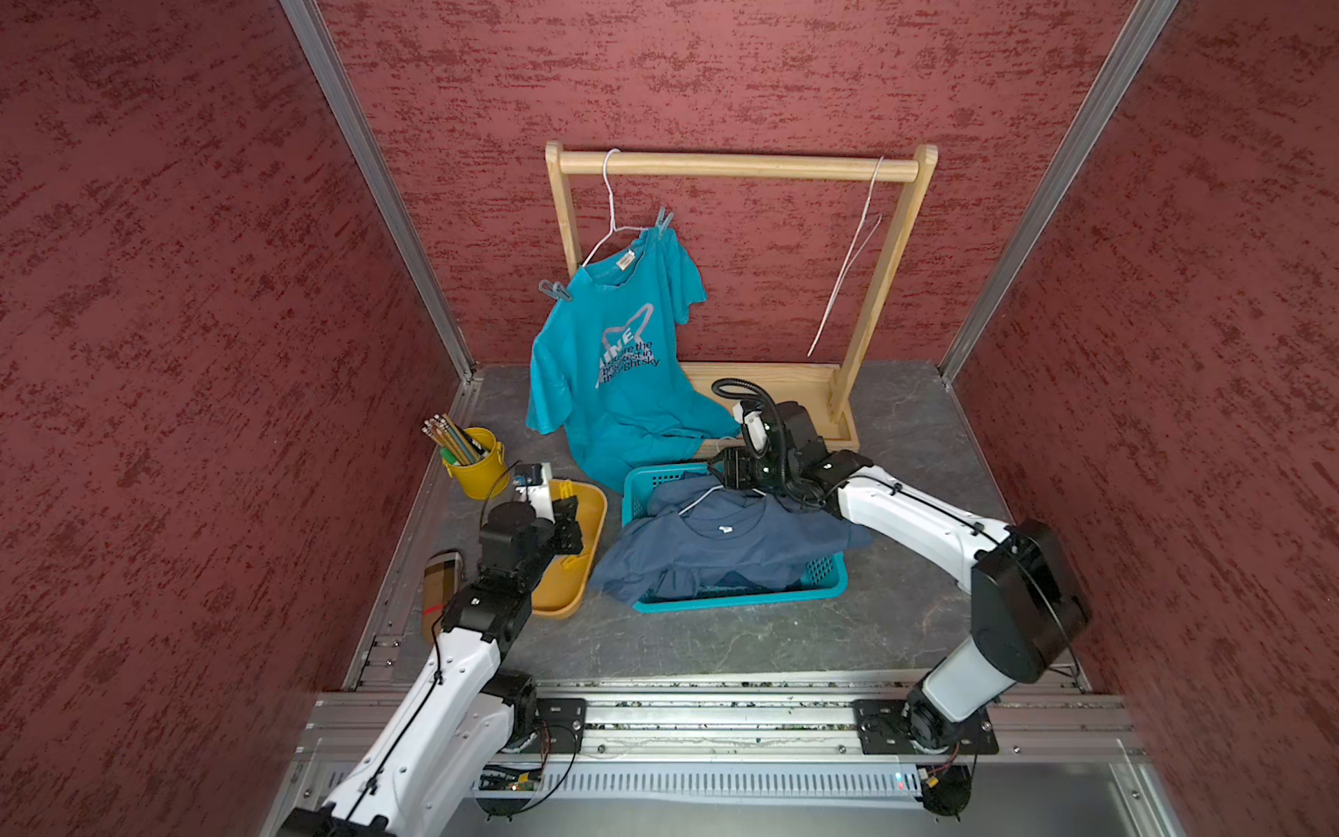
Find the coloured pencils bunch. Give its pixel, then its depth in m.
(458, 446), 0.926 m
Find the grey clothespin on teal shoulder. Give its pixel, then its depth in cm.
(557, 290), 70.9 cm
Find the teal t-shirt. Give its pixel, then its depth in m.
(611, 368), 0.993 m
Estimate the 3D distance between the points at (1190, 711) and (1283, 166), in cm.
68.6
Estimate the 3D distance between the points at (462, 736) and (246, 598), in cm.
34.4
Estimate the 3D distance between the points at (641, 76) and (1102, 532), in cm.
102.5
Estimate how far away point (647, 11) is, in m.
0.714
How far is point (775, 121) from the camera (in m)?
0.824
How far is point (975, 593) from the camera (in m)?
0.465
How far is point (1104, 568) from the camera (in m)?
0.810
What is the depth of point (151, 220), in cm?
52.8
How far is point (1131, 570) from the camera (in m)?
0.761
